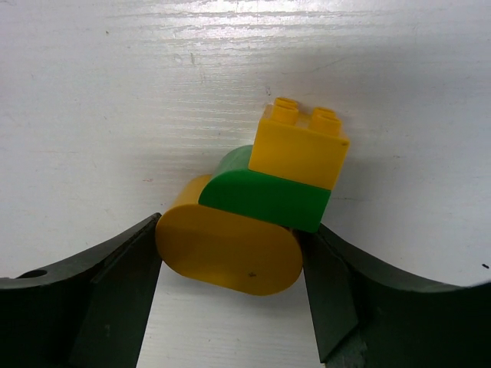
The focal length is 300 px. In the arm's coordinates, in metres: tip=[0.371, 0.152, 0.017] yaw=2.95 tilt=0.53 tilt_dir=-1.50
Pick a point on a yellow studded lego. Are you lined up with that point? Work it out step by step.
Yellow studded lego: pixel (301, 147)
Where the gripper would land: (233, 221)
Error right in the picture ≈ 0.030 m
Error up in the picture ≈ 0.047 m
Picture right, in the arm's axes = (cos(yaw), sin(yaw)) = (cos(2.95), sin(2.95)) = (-0.982, 0.190)
Picture up, in the arm's axes = (-sin(yaw), cos(yaw)) = (-0.190, -0.982)
Move = error right · picture right + error up · picture up = 0.030 · (-0.982, 0.190) + 0.047 · (-0.190, -0.982) = (-0.038, -0.040) m
New position = tip + move = (0.371, 0.152) + (-0.038, -0.040) = (0.333, 0.112) m
Length of the move = √((-0.038)² + (-0.040)²) = 0.055 m
Lined up (within 0.02 m)? 0.055 ≥ 0.02, so no
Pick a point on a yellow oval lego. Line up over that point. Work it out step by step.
Yellow oval lego: pixel (212, 245)
Where the gripper would land: (233, 221)
Error right in the picture ≈ -0.002 m
Error up in the picture ≈ 0.005 m, ignoring height (the point only appears below the landing spot because of the viewpoint)
Picture right, in the arm's axes = (cos(yaw), sin(yaw)) = (cos(2.95), sin(2.95)) = (-0.982, 0.190)
Picture up, in the arm's axes = (-sin(yaw), cos(yaw)) = (-0.190, -0.982)
Move = error right · picture right + error up · picture up = -0.002 · (-0.982, 0.190) + 0.005 · (-0.190, -0.982) = (0.001, -0.005) m
New position = tip + move = (0.371, 0.152) + (0.001, -0.005) = (0.372, 0.147) m
Length of the move = √(0.001² + (-0.005)²) = 0.005 m
Lined up before the move (within 0.02 m)? 0.005 < 0.02, so yes
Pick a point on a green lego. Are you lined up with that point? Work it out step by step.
Green lego: pixel (239, 191)
Where the gripper would land: (233, 221)
Error right in the picture ≈ 0.009 m
Error up in the picture ≈ 0.029 m
Picture right, in the arm's axes = (cos(yaw), sin(yaw)) = (cos(2.95), sin(2.95)) = (-0.982, 0.190)
Picture up, in the arm's axes = (-sin(yaw), cos(yaw)) = (-0.190, -0.982)
Move = error right · picture right + error up · picture up = 0.009 · (-0.982, 0.190) + 0.029 · (-0.190, -0.982) = (-0.014, -0.027) m
New position = tip + move = (0.371, 0.152) + (-0.014, -0.027) = (0.357, 0.125) m
Length of the move = √((-0.014)² + (-0.027)²) = 0.030 m
Lined up (within 0.02 m)? 0.030 ≥ 0.02, so no
